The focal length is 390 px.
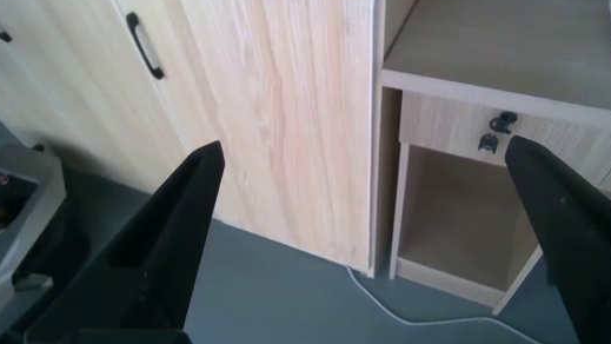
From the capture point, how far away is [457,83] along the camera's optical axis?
0.48m

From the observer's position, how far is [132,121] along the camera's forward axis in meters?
0.87

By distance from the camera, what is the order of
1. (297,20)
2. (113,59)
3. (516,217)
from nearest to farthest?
(297,20) → (113,59) → (516,217)

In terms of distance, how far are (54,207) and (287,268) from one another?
1.939 ft

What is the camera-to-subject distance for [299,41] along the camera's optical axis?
1.739 ft

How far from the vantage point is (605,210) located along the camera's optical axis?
90 millimetres

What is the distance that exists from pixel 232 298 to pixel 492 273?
65.6cm

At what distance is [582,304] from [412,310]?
3.217 feet

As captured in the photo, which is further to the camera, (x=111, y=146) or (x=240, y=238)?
(x=240, y=238)

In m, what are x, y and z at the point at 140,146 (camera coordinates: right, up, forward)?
(-0.391, 0.059, 0.949)

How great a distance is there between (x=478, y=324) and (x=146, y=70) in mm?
957

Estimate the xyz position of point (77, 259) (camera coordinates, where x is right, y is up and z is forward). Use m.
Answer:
(-0.612, -0.237, 1.078)

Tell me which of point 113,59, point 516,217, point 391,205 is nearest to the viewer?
point 113,59

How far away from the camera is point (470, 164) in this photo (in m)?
1.07

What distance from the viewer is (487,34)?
0.54 meters

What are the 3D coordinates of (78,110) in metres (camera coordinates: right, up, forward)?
(-0.527, 0.144, 0.931)

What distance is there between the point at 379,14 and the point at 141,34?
0.40m

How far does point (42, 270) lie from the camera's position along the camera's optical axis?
0.96 m

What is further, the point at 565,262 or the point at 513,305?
the point at 513,305

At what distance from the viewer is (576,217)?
0.293 ft

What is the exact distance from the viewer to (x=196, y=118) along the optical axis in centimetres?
76.2

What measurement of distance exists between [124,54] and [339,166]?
432 millimetres

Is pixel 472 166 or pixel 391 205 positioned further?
pixel 472 166
